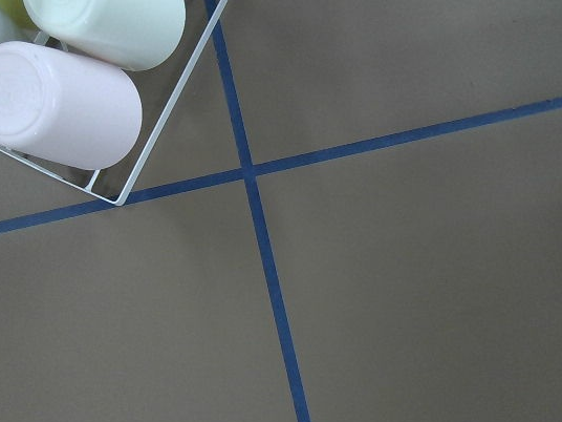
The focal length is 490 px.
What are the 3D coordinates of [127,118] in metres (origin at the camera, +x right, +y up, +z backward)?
(-0.099, 0.060, -0.310)

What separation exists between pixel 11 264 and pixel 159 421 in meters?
0.178

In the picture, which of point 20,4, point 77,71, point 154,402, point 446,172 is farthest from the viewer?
point 446,172

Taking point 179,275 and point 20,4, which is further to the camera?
point 179,275

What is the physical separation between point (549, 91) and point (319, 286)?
26.0 cm

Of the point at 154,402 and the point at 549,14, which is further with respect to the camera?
the point at 549,14

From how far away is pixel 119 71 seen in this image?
31.9 centimetres

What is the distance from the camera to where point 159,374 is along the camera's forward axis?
38.7 cm

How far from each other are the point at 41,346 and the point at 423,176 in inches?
13.55

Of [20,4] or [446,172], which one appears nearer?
[20,4]

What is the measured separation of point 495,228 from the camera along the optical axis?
1.346 ft

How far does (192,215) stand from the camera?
1.334ft

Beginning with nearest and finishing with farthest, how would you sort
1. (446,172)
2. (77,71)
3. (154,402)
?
(77,71) → (154,402) → (446,172)

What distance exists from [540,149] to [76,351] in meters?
0.420

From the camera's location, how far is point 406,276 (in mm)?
403

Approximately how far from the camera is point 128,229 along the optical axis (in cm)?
40.4

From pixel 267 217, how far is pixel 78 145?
0.171 m

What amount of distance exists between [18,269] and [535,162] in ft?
1.450

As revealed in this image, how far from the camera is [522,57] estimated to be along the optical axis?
0.433 m

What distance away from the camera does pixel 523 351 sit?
396mm

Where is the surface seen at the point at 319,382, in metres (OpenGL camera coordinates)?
(0.030, -0.136, -0.389)

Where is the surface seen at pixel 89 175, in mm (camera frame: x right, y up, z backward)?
(-162, 30, -408)

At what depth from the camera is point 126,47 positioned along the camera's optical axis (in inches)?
12.01
